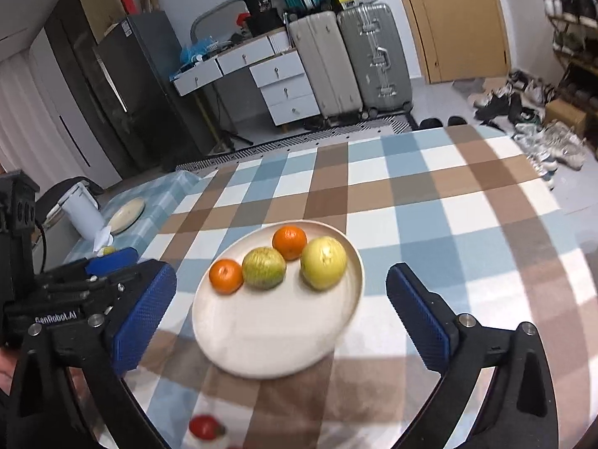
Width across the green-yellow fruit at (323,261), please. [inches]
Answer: The green-yellow fruit at (323,261): about 1.9 in.
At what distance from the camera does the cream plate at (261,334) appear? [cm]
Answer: Around 23.8 cm.
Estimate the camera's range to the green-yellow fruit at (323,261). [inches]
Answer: That's 9.3 in.
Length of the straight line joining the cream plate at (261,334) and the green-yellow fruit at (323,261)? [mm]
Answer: Estimated: 102 mm.
